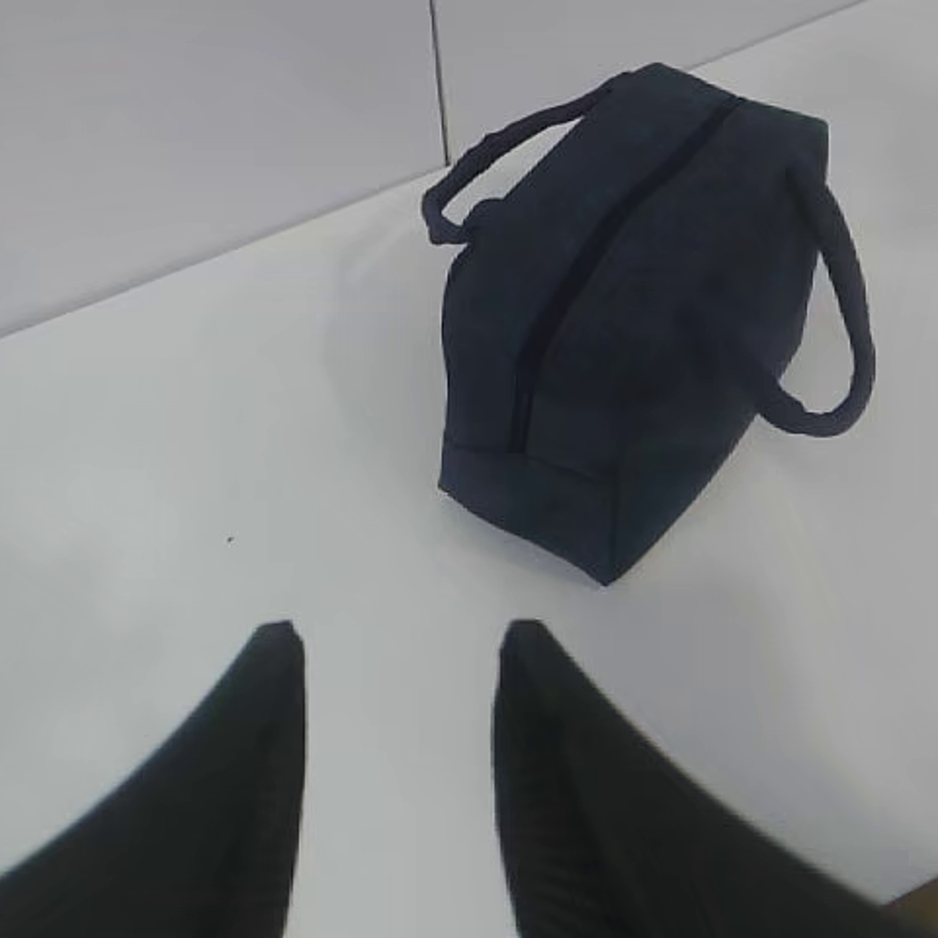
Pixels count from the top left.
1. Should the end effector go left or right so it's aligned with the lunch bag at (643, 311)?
right
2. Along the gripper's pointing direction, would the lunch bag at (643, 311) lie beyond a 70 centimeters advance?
No.
